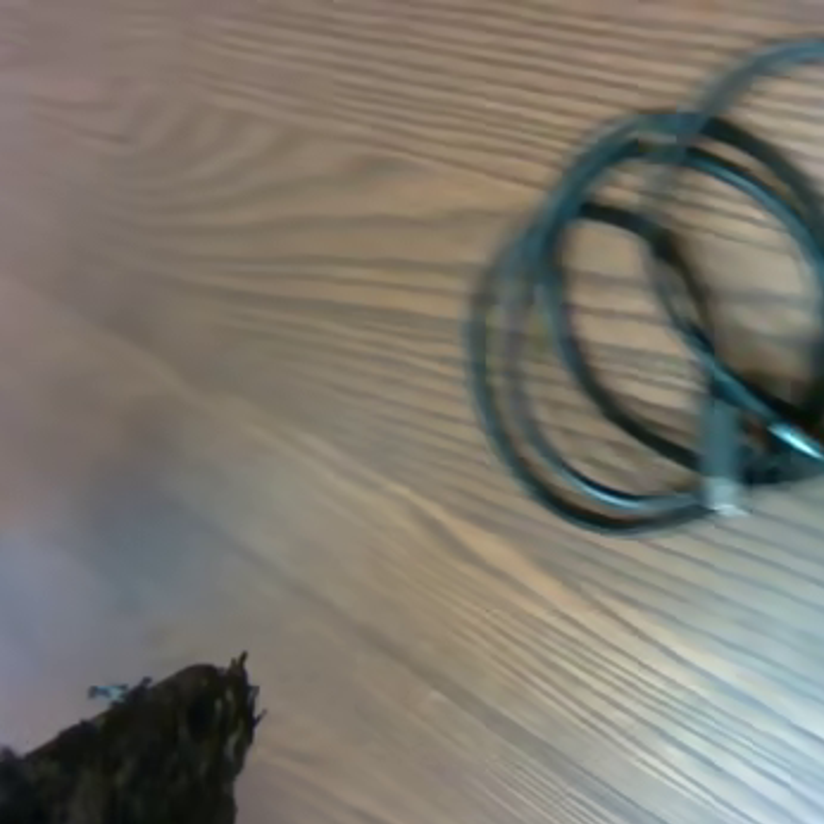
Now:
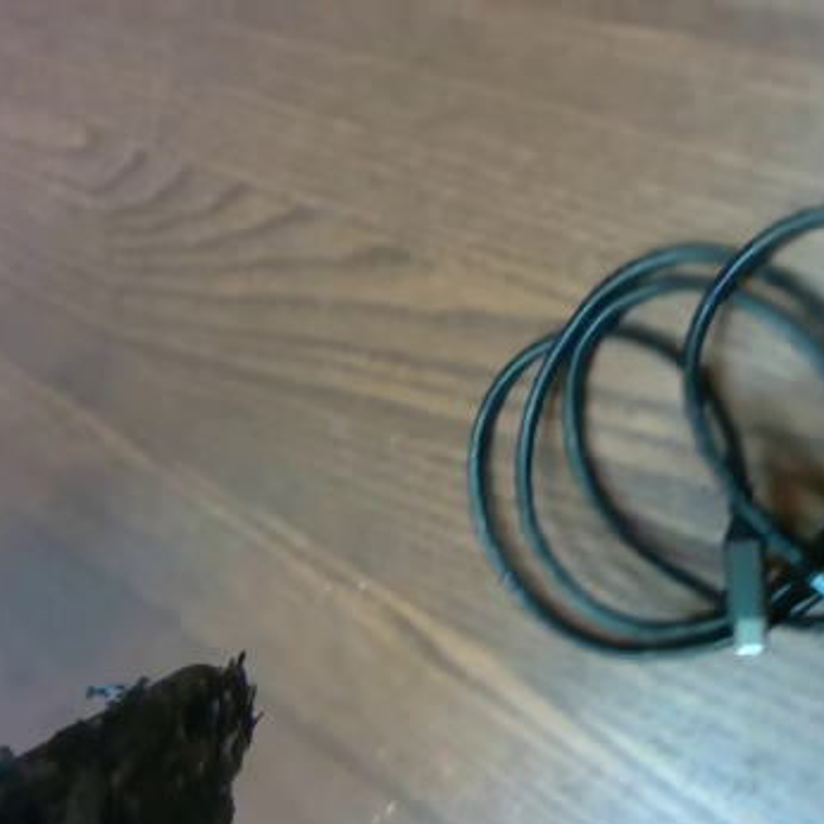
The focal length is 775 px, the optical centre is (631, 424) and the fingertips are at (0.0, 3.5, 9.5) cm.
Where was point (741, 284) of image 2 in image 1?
[700, 146]
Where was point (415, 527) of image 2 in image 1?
[428, 428]
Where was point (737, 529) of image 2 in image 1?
[713, 395]
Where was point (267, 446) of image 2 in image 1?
[292, 366]
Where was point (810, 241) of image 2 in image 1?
[764, 91]
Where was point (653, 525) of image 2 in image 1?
[637, 399]
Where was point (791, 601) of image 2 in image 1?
[767, 461]
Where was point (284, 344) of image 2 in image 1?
[295, 265]
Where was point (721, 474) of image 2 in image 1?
[688, 339]
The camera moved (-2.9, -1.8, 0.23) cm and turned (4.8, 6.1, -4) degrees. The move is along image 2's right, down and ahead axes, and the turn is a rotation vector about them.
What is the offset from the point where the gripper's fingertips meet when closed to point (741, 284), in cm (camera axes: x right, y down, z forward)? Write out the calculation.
In image 1: (700, 146)
Lens distortion: small
Without the rotation = (700, 146) rotated by (-4.8, -6.1, 4) degrees = (633, 221)
Parallax in x = 633 - 741 = -108 px
Pixels from centre = 633 - 631 = 2 px
Depth = (focal length * move right - pixels from centre * move ahead) / parallax = (775 * (-2.9) - 2 * 0.23) / (-108) = (-2247.5 - 0.46) / (-108) = -2247.96 / (-108) = 20.8 cm
Right of the camera = (x - centre x) * depth / focal length = (741 - 631) * 20.8 / 775 = 3.0 cm
Down from the camera = (y - centre y) * depth / focal length = (284 - 424) * 20.8 / 775 = -3.8 cm
From the fingertips = (right, down, depth) - fingertips = (3.0, -3.8, 20.8) - (0.0, 3.5, 9.5) = (3.0, -7.3, 11.3) cm
Between the fingers? no
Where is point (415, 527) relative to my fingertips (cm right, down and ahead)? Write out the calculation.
In image 1: (428, 428)
Lens distortion: small
Without the rotation = (428, 428) rotated by (-4.8, -6.1, 4) degrees = (334, 477)
Parallax in x = 334 - 415 = -81 px
Pixels from centre = 334 - 631 = -297 px
Depth = (focal length * move right - pixels from centre * move ahead) / parallax = (775 * (-2.9) - (-297) * 0.23) / (-81) = (-2247.5 - (-68.31)) / (-81) = -2179.19 / (-81) = 26.9 cm
Right of the camera = (x - centre x) * depth / focal length = (415 - 631) * 26.9 / 775 = -7.5 cm
Down from the camera = (y - centre y) * depth / focal length = (527 - 424) * 26.9 / 775 = 3.6 cm
From the fingertips = (right, down, depth) - fingertips = (-7.5, 3.6, 26.9) - (0.0, 3.5, 9.5) = (-7.5, 0.1, 17.4) cm
Between the fingers? no
